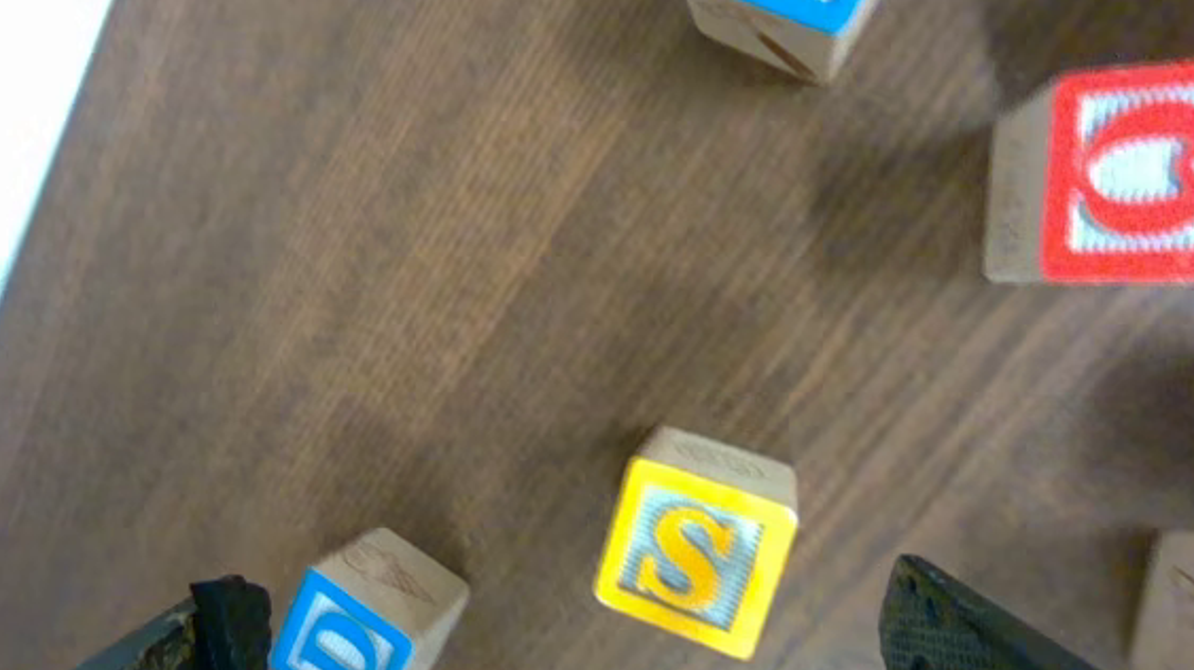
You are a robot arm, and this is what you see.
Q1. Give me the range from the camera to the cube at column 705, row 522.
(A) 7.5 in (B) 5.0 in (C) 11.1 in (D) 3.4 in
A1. B

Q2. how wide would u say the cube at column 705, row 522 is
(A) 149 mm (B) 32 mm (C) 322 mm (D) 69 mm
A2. B

